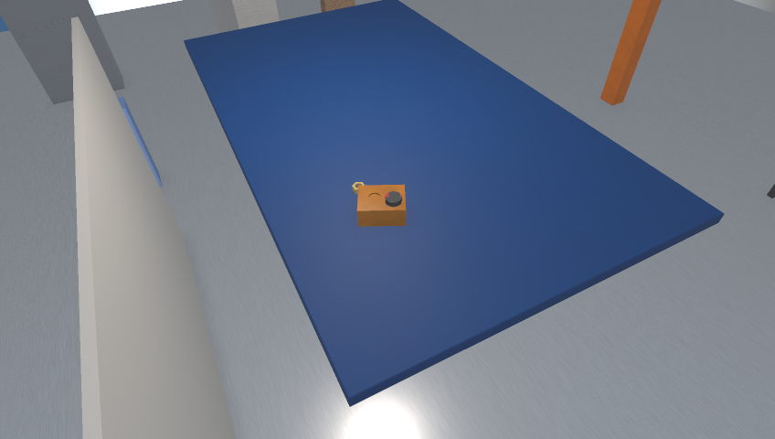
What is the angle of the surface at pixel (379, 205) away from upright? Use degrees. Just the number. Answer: 88
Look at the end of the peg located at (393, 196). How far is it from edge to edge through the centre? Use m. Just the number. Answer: 0.034
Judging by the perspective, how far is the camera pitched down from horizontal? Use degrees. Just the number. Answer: 44
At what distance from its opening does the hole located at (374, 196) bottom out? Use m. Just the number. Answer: 0.003
